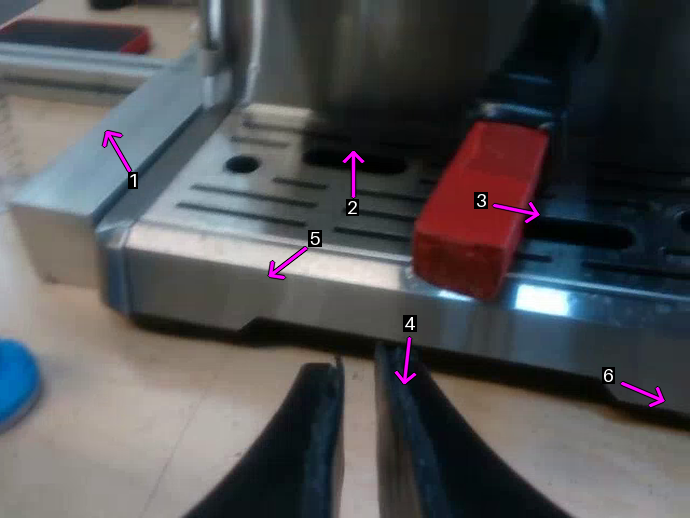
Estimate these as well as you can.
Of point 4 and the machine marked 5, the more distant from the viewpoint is the machine marked 5.
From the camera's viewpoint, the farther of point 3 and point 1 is point 1.
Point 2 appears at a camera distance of 35 centimeters.
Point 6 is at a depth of 27 centimeters.
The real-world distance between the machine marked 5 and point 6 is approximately 17 centimeters.
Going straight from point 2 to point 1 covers 15 centimeters.
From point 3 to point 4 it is 23 centimeters.
